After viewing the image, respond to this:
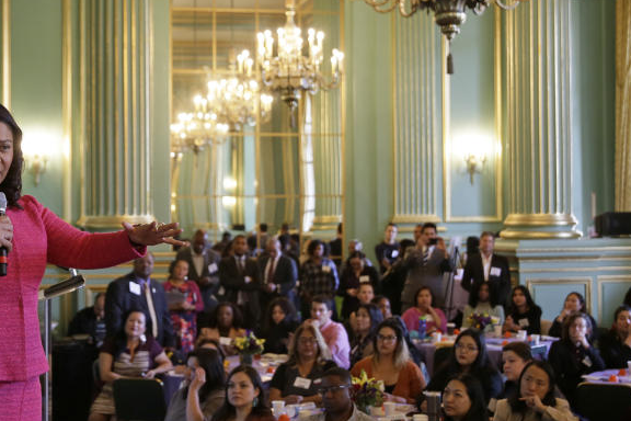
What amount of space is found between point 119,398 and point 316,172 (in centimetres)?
997

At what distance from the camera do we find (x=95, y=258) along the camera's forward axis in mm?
2478

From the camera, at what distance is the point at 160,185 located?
14.7 meters

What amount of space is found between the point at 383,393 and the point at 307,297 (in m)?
5.46

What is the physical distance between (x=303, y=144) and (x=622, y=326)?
9219 millimetres

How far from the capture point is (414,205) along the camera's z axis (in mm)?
14882

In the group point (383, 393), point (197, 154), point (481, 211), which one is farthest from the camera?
point (197, 154)

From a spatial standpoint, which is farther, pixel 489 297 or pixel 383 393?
pixel 489 297

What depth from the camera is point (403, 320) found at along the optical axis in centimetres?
1011

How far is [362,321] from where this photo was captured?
28.0 feet

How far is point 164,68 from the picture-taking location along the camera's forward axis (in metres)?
15.1

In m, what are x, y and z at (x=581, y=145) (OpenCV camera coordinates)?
(3.99, -0.98, 15.85)

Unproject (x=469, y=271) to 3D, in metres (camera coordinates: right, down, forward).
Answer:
(1.58, 0.63, 10.87)

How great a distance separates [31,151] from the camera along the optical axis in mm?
13470

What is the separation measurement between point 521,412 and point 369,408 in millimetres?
878

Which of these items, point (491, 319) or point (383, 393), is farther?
point (491, 319)

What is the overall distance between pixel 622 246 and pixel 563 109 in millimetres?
1604

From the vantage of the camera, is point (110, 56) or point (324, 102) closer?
point (110, 56)

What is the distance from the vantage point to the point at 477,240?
13.0 metres

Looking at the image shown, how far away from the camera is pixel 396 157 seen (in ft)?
48.9

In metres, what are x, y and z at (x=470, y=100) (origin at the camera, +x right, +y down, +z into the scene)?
(2.23, -1.59, 15.14)

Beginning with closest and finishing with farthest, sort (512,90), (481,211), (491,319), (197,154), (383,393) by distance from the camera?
(383,393) → (491,319) → (512,90) → (481,211) → (197,154)

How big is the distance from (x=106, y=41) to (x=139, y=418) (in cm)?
554
